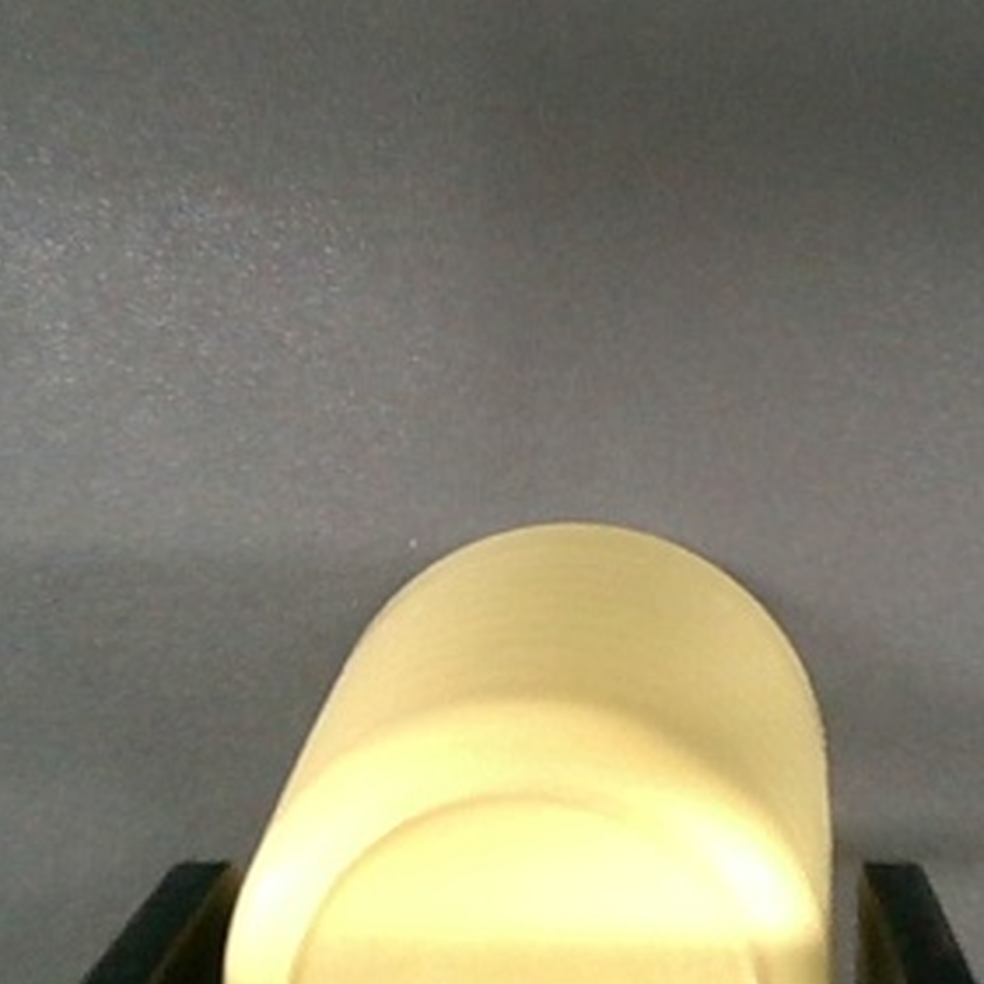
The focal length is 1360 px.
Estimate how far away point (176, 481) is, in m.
0.203
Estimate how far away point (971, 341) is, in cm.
20.1
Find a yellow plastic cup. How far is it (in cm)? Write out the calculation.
Location: (534, 940)
Edges: (236, 908), (828, 908)
Span in the image = 828 - 236 = 592 px
True span ≈ 5.4 cm
Depth = focal length · true span / span in the image = 1360 · 5.4 / 592 = 12.4 cm
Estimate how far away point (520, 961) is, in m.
0.120
